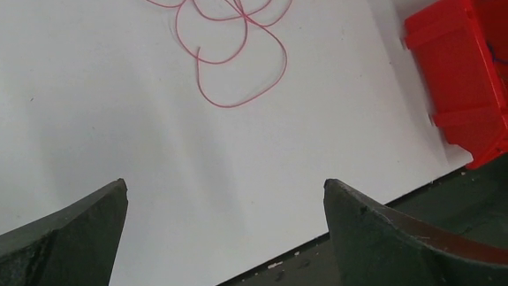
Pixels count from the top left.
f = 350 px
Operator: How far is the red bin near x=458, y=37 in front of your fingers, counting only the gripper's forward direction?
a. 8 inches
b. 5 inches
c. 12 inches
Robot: a
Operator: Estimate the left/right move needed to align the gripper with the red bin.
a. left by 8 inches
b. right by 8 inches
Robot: b
